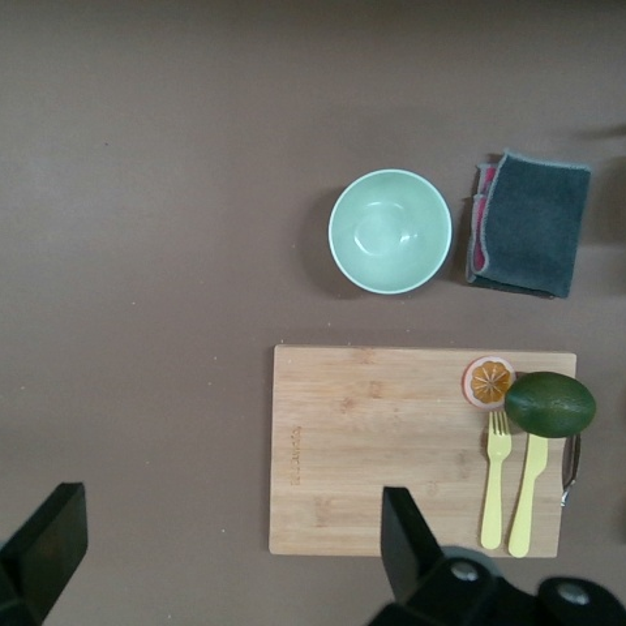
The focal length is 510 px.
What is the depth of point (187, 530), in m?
0.58
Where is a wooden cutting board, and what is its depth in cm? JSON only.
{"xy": [365, 417], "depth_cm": 54.9}
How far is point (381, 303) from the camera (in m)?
0.55
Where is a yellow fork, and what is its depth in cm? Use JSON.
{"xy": [498, 446], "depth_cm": 54.5}
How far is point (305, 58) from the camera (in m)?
0.52
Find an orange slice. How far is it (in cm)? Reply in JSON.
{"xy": [491, 374], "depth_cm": 54.0}
